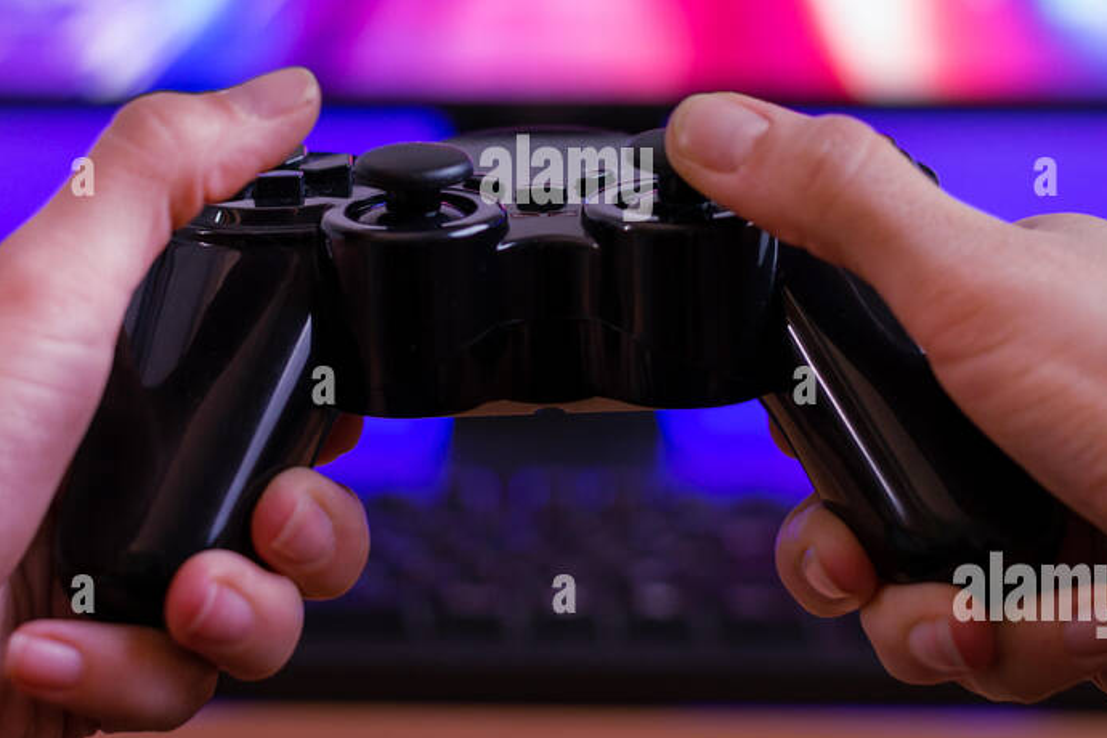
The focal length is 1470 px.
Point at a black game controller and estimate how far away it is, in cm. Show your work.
Location: (509, 337)
Opposite edges: (125, 337), (926, 361)
Span in the image = sqrt((926 - 125)**2 + (361 - 337)**2) = 801 px
Physical span ~ 13.4 cm
Depth = focal length * physical span / span in the image = 1470 * 13.4 / 801 = 24.6 cm
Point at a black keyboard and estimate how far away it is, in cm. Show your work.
Location: (620, 623)
Opposite edges: (313, 604), (976, 698)
Span in the image = sqrt((976 - 313)**2 + (698 - 604)**2) = 670 px
Physical span ~ 17.5 cm
Depth = focal length * physical span / span in the image = 1470 * 17.5 / 670 = 38.4 cm
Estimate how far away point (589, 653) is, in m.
0.376
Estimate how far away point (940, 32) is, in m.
0.456
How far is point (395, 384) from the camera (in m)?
0.245
